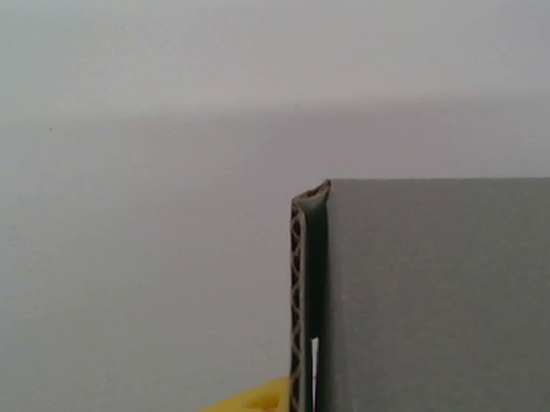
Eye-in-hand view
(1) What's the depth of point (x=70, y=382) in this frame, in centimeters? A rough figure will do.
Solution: Its depth is about 17 cm.
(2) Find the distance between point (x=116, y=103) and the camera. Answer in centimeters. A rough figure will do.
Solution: The camera is 22 cm from point (x=116, y=103).
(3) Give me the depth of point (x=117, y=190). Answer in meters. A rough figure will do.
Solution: Somewhere near 0.20 m.
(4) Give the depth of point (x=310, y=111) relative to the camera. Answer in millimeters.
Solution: About 232 mm from the camera.
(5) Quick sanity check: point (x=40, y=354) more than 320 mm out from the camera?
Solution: No
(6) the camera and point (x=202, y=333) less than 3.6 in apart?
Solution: No
